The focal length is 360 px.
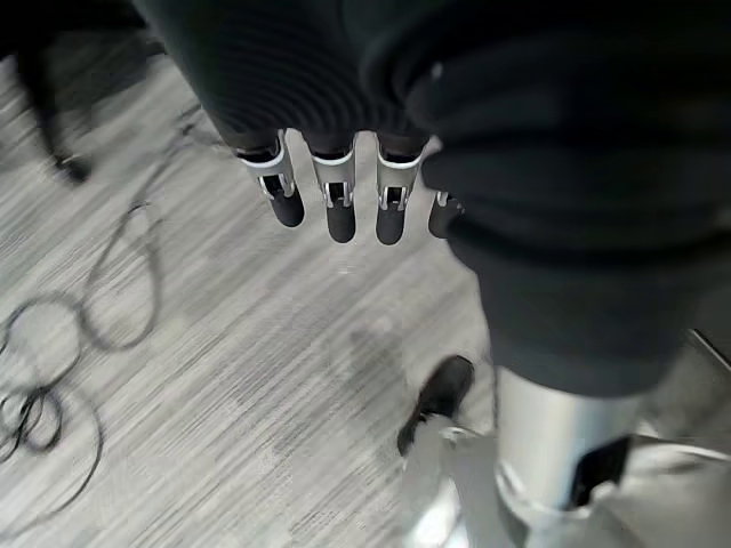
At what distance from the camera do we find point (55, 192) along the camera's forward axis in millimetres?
670

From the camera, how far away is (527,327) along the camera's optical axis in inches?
2.70

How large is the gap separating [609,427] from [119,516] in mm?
788

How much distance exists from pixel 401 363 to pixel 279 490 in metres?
0.288

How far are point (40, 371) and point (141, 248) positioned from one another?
0.280 meters

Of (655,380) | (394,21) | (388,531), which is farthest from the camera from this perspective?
(388,531)

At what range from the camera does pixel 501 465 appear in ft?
0.337

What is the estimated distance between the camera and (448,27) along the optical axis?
0.044 metres

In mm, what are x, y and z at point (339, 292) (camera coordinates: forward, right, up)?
(624, -58, 5)

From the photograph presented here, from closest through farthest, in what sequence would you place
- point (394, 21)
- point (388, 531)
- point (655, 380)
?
point (394, 21), point (655, 380), point (388, 531)

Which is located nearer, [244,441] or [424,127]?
[424,127]

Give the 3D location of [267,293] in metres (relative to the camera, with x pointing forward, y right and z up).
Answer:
(0.631, -0.186, 0.003)

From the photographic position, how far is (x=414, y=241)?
63.0 centimetres

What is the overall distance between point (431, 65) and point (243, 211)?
660 mm

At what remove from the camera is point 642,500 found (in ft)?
0.542

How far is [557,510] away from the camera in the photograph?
0.093 metres

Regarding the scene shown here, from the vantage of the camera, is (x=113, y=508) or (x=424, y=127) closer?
(x=424, y=127)

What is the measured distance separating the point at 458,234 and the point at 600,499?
7.7 centimetres

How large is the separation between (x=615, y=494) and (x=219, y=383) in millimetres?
586

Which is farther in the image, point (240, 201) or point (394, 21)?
point (240, 201)

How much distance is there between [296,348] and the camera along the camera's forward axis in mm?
615

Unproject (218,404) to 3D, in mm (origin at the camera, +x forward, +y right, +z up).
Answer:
(610, -264, -187)

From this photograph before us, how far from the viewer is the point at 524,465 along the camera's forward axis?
92 mm
